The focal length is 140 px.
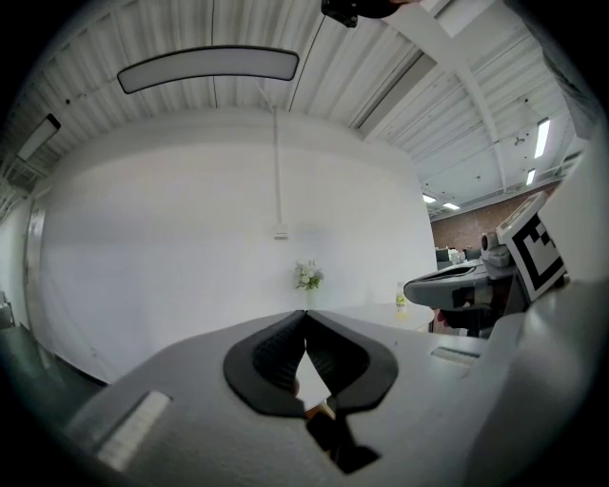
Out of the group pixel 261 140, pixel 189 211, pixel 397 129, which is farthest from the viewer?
pixel 397 129

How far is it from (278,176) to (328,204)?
425mm

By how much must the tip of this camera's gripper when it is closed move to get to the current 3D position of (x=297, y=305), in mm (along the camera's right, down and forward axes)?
(-48, 345, 748)

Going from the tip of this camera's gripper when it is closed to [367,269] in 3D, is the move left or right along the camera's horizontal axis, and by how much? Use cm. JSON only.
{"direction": "right", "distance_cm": 49.2}

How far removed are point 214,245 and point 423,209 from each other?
7.293ft

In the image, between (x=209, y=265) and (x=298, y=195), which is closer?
(x=209, y=265)

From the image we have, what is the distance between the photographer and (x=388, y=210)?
1245 mm

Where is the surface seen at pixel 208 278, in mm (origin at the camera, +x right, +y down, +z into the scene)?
(-550, 207, 731)

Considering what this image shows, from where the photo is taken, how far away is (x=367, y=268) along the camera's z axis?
41.59 inches

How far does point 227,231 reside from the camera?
2.651 feet

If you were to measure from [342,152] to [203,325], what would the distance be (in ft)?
5.675

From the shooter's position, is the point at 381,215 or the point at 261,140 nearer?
the point at 261,140

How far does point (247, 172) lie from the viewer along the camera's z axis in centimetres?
90.5

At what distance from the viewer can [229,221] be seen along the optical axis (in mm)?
821

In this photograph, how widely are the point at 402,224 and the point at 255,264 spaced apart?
55.55 inches

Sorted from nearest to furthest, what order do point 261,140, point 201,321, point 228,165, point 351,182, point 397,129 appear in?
point 201,321 → point 228,165 → point 261,140 → point 351,182 → point 397,129

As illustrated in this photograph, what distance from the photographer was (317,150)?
1.118 m

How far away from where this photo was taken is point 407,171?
1532 mm

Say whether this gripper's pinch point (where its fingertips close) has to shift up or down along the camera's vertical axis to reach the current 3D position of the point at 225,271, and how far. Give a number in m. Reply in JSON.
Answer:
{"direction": "down", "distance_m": 0.116}

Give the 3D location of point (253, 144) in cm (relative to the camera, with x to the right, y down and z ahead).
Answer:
(-39.1, -77.1, 95.5)

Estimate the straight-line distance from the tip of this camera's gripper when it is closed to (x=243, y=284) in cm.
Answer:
79.0

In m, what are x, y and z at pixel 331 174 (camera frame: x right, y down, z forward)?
(0.231, -0.566, 1.109)

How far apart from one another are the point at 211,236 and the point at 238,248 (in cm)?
18.2

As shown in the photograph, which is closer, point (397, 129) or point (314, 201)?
point (314, 201)

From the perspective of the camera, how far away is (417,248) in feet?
4.269

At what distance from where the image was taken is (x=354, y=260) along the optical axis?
1033mm

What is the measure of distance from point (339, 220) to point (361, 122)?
4.190 feet
